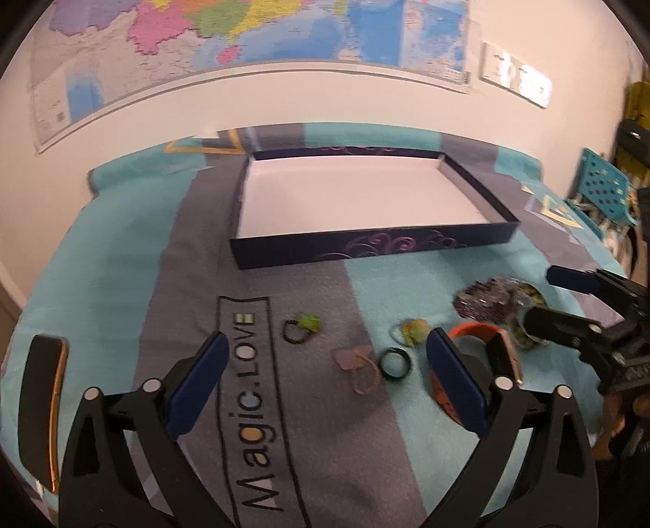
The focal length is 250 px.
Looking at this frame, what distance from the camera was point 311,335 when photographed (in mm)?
159

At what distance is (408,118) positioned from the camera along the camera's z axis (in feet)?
1.257

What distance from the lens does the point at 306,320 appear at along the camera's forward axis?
6.21 inches

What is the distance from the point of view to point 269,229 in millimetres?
231

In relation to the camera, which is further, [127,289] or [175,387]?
[127,289]

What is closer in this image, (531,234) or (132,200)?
(531,234)

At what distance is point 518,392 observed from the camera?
0.055 meters

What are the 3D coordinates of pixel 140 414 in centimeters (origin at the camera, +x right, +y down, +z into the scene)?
(-5.3, 4.3, 4.6)

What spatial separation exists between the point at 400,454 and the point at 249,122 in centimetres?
44.7

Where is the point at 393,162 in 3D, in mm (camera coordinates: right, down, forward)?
(97, -147, 339)

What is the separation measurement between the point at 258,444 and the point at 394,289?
0.145 metres

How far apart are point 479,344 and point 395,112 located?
0.394 m

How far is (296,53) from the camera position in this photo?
28.1 centimetres

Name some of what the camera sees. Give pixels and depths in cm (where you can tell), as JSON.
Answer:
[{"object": "dark blue box", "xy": [365, 248], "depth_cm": 20.4}, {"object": "pink ring", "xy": [359, 367]}, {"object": "yellow-green ring", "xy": [413, 331]}, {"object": "blue perforated crate", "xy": [605, 191]}, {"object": "black ring", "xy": [395, 364]}, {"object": "green-stone ring", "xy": [302, 327]}]

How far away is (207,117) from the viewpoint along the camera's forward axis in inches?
12.83

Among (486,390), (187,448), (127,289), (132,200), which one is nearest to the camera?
(486,390)

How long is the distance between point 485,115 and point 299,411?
58.6 cm

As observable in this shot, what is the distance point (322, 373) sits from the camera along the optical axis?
0.141m
